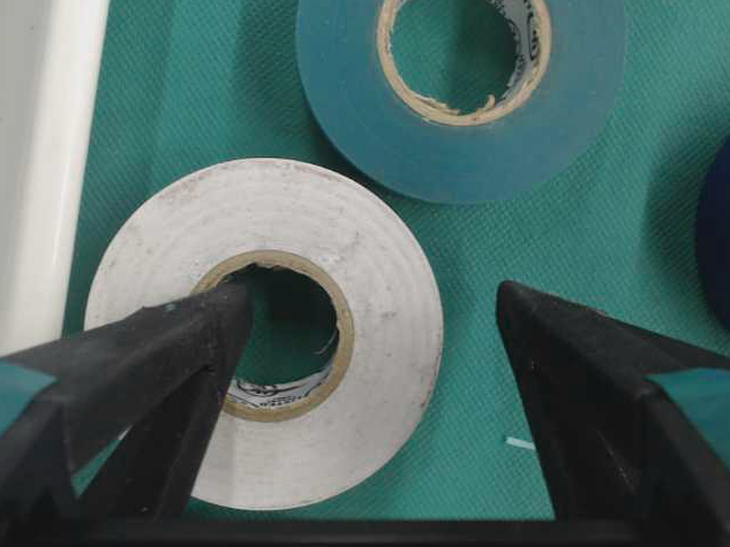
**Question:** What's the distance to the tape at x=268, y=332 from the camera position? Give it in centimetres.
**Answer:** 17.5

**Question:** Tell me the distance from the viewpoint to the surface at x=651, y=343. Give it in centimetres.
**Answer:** 10.7

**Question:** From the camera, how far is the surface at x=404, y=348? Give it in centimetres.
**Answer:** 15.9

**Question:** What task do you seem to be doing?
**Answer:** I seem to be picking up or putting down a roll of tape.

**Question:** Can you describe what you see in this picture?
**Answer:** I see rolls of tape lying on a green textured surface, with my dark gripper fingers reaching in from the bottom and a white edge along the left side.

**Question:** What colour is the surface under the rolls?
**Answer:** It is green, with a slight teal tint.

